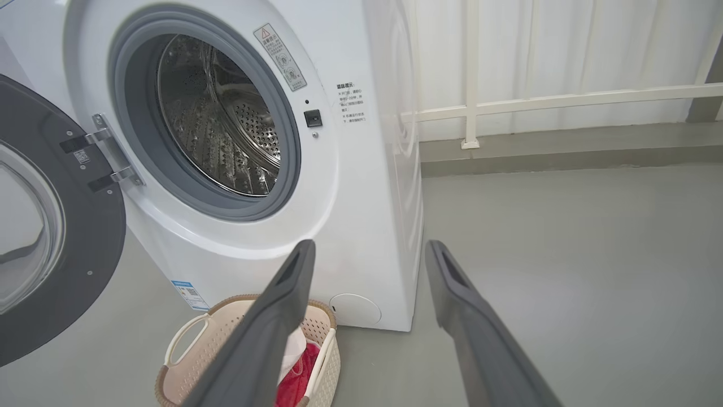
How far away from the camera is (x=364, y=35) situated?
0.981 ft

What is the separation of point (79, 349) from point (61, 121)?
683 millimetres

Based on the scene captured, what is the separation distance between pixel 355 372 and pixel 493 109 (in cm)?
112.4

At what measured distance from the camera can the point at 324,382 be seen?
0.439m

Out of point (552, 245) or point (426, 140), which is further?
point (426, 140)

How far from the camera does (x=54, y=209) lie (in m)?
0.428

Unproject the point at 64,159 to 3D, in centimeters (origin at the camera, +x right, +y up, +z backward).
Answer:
(-48.7, 11.0, -43.3)

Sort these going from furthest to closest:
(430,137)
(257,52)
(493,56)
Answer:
(430,137), (493,56), (257,52)

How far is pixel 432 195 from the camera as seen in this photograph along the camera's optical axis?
43.10 inches

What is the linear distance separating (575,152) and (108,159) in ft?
4.550

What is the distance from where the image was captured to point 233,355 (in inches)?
2.45

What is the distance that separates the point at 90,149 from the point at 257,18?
0.388 metres

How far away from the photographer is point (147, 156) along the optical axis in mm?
496

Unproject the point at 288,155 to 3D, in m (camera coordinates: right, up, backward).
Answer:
(-0.110, 0.108, -0.419)

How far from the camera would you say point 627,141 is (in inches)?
40.04

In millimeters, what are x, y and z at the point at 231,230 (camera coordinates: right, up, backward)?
(-258, -8, -551)

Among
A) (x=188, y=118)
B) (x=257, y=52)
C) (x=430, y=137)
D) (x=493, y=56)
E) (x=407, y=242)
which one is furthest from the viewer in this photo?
(x=430, y=137)

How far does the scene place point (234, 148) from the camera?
819 millimetres

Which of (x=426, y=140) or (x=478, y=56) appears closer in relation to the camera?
(x=478, y=56)

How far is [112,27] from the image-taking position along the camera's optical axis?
37.4cm

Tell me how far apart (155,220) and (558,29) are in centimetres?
138.1

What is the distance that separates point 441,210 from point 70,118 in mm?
963

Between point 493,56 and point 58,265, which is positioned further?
point 493,56
